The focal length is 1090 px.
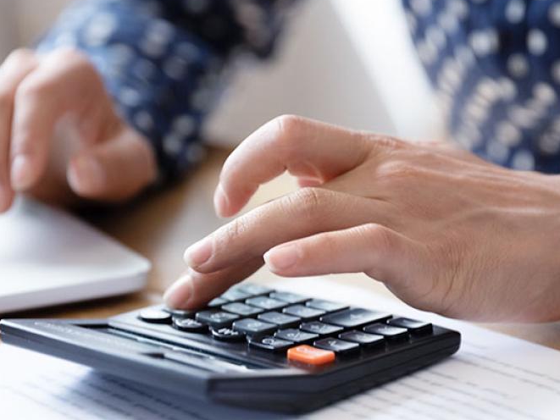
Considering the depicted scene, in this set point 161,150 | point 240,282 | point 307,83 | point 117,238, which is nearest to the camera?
point 240,282

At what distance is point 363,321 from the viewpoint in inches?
18.6

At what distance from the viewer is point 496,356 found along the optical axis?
1.56 feet

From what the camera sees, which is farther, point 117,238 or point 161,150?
point 161,150

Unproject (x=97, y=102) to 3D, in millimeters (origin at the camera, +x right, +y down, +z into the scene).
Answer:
(-138, -81, 825)

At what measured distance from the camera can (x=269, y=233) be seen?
0.49 metres

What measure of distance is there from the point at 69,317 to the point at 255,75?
2.00 m

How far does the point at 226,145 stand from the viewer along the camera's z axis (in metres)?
1.05

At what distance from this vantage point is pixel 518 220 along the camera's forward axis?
20.7 inches

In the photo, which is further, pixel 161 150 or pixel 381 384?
pixel 161 150

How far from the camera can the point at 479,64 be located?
885 mm

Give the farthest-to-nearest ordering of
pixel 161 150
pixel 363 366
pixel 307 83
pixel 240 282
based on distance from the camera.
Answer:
1. pixel 307 83
2. pixel 161 150
3. pixel 240 282
4. pixel 363 366

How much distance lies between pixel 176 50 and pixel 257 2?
0.14m

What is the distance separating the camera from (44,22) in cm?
245

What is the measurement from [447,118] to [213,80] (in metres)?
0.24

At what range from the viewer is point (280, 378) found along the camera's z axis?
0.40 m

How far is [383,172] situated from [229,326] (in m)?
0.12

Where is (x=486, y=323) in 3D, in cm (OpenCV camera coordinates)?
(10, 5, 52)

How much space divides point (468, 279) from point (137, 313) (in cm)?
15

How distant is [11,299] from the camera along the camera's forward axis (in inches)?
22.8

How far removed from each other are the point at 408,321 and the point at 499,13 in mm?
416

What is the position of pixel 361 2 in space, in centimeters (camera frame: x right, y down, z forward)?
(18, -45, 236)

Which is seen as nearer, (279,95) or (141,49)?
(141,49)
